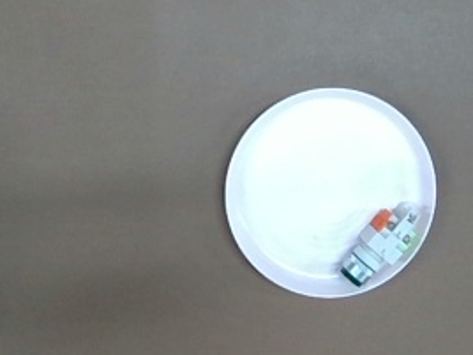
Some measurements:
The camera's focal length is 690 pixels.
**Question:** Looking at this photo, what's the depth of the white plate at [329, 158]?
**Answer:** 60.6 cm

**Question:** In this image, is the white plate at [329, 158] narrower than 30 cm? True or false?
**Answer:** true

